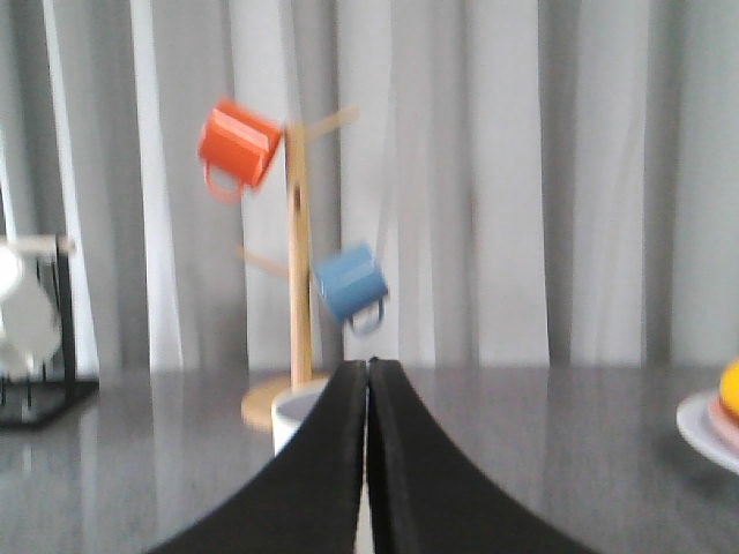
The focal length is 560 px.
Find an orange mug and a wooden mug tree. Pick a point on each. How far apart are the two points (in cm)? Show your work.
Orange mug: at (238, 144), depth ≈ 57.7 cm
Wooden mug tree: at (299, 266), depth ≈ 60.3 cm
Gap across the image ≈ 13.7 cm
Depth gap = 60.3 − 57.7 = 2.6 cm
Straight-line distance = √(gap across the image² + depth gap²) = √(13.7² + 2.6²) = 13.9 cm
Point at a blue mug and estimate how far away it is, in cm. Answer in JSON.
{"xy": [352, 287], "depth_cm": 58.6}
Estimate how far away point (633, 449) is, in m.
0.502
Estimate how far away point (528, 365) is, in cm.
75.3
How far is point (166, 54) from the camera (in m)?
0.737
